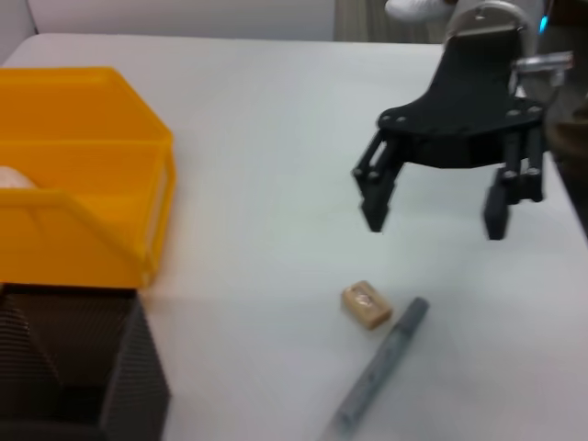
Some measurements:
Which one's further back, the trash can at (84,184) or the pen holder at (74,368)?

The trash can

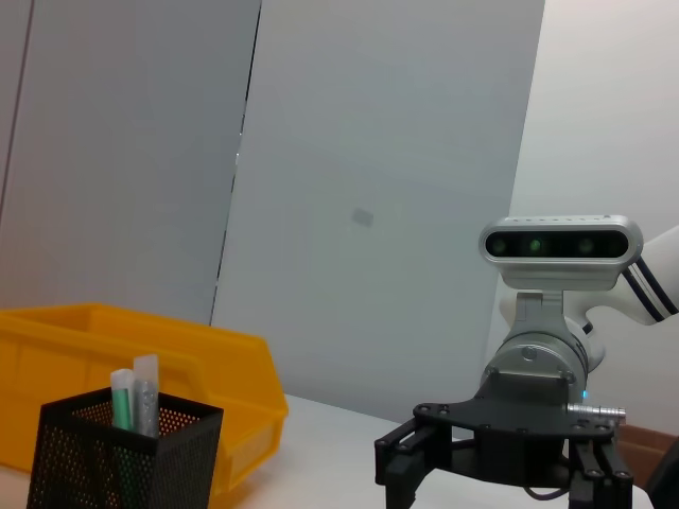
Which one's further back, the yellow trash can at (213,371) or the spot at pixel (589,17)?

The spot at pixel (589,17)

